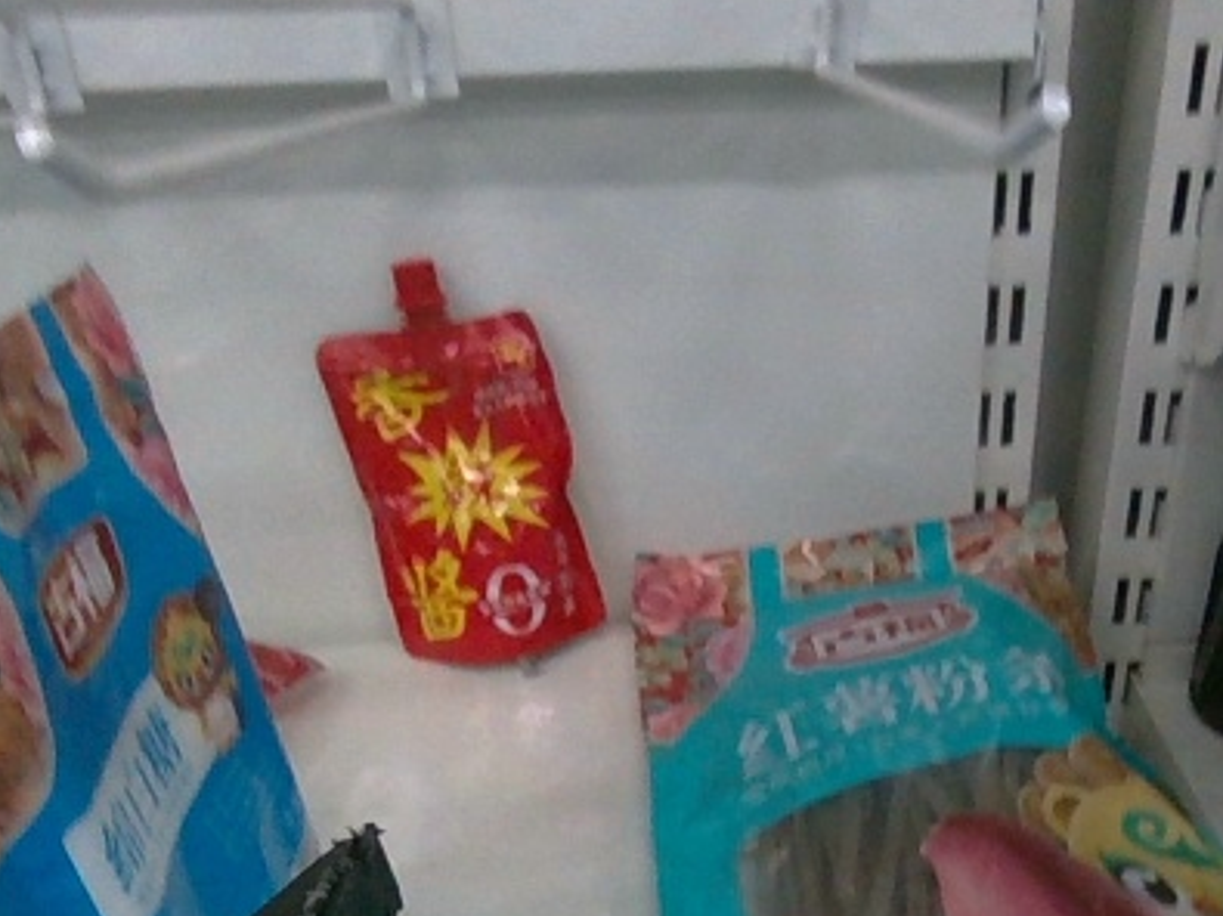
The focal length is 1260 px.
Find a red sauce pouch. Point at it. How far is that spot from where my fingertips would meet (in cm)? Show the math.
Where the fingertips would meet: at (896, 897), depth ≈ 10.0 cm
Red sauce pouch: at (444, 406), depth ≈ 52.1 cm
Forward = object depth − fingertip depth = 52.1 − 10.0 = 42.1 cm
Right of the fingertips ≈ -15.2 cm
Down from the fingertips ≈ -11.0 cm
Distance = √(forward² + right² + down²) = √(42.1² + (-15.2)² + (-11.0)²) = 46.1 cm
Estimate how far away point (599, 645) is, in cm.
57.5
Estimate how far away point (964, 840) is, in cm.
38.7
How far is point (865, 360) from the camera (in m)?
0.553
